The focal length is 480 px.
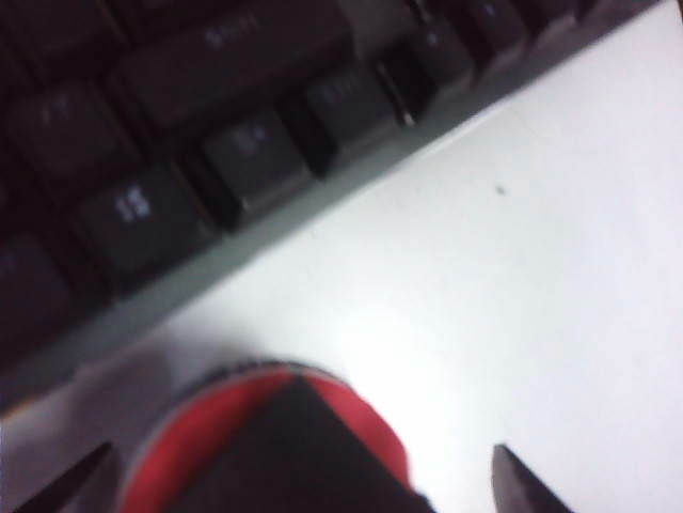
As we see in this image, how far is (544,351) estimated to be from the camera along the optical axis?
15.4 cm

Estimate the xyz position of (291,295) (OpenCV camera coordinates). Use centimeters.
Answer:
(-1.6, 1.0, 12.9)

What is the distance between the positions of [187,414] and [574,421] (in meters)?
0.125

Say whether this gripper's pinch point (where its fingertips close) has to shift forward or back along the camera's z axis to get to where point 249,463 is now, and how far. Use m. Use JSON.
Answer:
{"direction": "back", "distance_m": 0.018}

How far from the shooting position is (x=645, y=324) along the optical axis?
0.558 feet

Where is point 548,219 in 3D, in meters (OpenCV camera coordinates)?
(0.066, -0.013, 0.162)

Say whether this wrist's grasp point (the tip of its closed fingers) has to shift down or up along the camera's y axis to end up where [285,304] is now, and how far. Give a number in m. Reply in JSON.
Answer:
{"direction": "up", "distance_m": 0.026}

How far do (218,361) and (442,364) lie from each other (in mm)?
63

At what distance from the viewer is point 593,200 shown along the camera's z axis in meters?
0.170

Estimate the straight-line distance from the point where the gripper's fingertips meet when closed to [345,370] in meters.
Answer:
0.038

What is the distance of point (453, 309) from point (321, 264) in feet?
0.140

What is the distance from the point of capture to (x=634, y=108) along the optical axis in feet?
0.602

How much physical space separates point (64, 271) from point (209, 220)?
0.026 metres

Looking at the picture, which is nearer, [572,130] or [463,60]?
[463,60]

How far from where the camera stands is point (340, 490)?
0.255 feet

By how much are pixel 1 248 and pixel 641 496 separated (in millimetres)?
190

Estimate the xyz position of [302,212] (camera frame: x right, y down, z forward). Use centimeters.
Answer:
(-1.1, -1.0, 10.8)

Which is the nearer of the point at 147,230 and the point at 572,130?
the point at 147,230

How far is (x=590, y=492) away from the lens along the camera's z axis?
0.501 feet

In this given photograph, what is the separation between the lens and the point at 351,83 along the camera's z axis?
10.1cm

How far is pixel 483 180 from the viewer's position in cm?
15.5

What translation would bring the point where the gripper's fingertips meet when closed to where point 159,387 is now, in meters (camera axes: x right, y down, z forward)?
(-0.036, -0.007, 0.020)

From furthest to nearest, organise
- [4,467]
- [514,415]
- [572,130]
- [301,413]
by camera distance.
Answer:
[572,130] > [514,415] > [4,467] > [301,413]

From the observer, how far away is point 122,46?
0.087m

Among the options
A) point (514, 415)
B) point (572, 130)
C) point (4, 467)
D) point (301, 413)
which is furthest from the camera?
point (572, 130)

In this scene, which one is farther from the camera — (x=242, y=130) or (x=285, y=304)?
(x=285, y=304)

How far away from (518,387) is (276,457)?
0.095m
